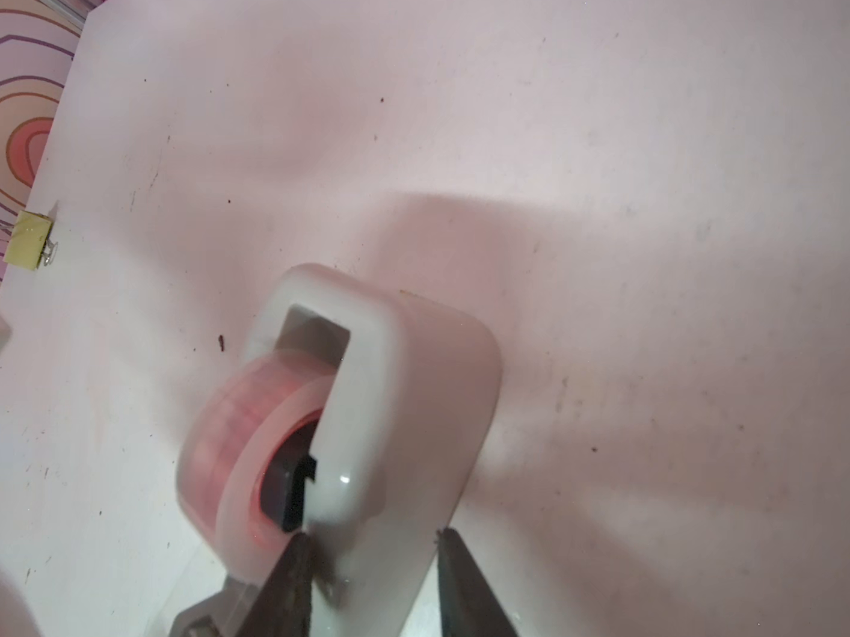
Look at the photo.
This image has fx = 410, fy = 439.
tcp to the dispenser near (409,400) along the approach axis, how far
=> About 1.0 centimetres, forward only.
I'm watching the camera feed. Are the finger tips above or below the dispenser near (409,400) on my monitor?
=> In the frame, the finger tips are below the dispenser near (409,400).
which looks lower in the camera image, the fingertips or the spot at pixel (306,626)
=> In the camera image, the spot at pixel (306,626) appears lower than the fingertips.
